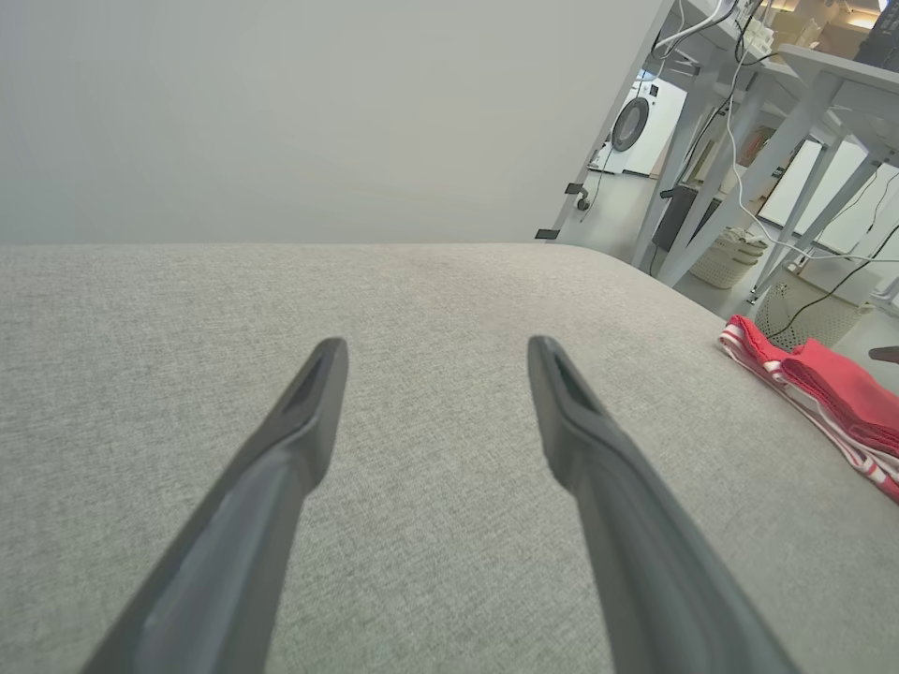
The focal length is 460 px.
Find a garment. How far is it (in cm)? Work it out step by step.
Pixel: (851, 412)
Opposite edges: (825, 435), (874, 380)
Span in pixels = √((874 - 825)² + (435 - 380)²) = 74 px
True span ≈ 5.9 cm
Depth = focal length · true span / span in pixels = 460 · 5.9 / 74 = 36.7 cm
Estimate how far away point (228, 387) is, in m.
0.195
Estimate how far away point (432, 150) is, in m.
0.633
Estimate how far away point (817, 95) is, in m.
0.896
